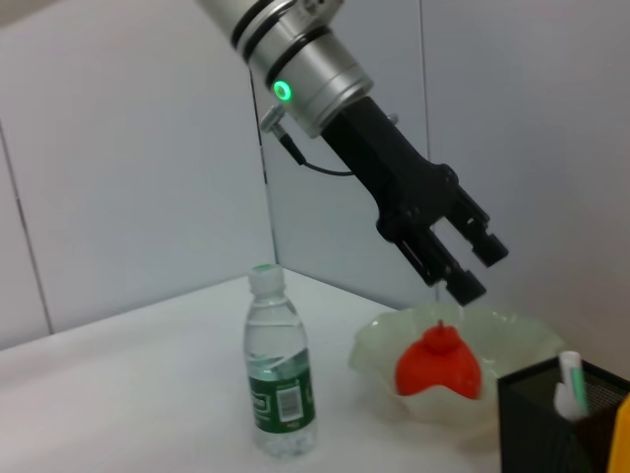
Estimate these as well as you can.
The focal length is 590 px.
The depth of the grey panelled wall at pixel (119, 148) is 37.1 in.
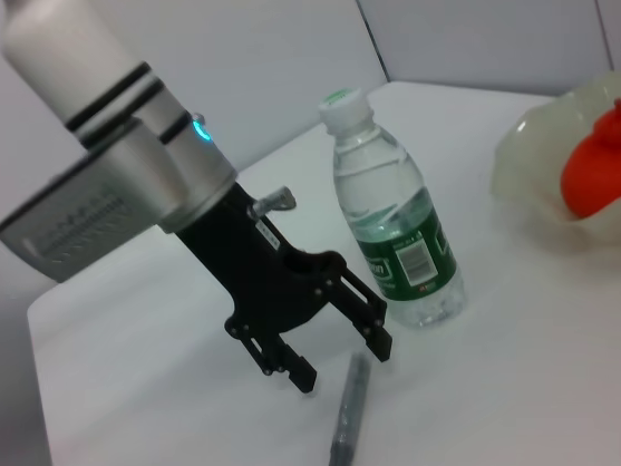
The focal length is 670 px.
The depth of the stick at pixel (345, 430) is 16.7 in.
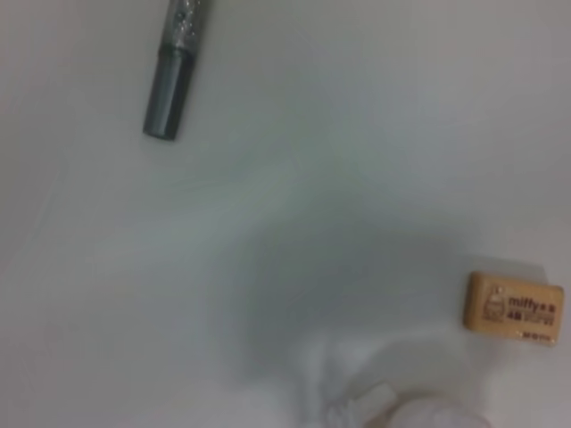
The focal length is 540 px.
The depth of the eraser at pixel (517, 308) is 8.0 in.
